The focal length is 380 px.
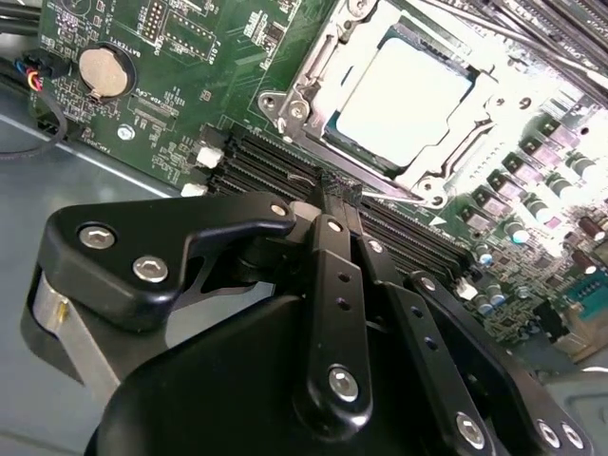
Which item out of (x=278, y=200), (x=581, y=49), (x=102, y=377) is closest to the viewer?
(x=102, y=377)

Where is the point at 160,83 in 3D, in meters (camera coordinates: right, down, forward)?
(-0.062, -0.062, 0.163)

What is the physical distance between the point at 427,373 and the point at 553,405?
39 millimetres

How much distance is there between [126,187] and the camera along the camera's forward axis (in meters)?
0.178

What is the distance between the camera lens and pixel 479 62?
5.84 inches

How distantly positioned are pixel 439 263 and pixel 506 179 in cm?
5.6

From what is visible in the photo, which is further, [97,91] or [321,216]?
[97,91]

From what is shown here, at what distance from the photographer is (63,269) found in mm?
68

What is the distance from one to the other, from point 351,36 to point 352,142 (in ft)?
0.142

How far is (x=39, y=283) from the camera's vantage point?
0.244 ft

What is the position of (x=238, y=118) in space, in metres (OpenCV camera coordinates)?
(-0.029, -0.049, 0.170)

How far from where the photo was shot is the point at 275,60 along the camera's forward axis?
0.155 metres

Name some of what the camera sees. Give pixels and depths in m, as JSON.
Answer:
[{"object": "coin battery", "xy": [104, 71], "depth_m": 0.156}, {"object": "silvery cpu cover", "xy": [313, 71], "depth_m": 0.151}, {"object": "thin metal lever", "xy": [400, 198], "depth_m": 0.186}]

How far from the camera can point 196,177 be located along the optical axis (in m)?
0.167

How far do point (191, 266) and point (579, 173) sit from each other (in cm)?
17.2

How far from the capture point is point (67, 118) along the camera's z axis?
0.174 metres

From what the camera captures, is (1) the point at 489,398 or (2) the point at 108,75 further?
(2) the point at 108,75

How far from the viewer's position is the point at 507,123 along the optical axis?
0.163 meters
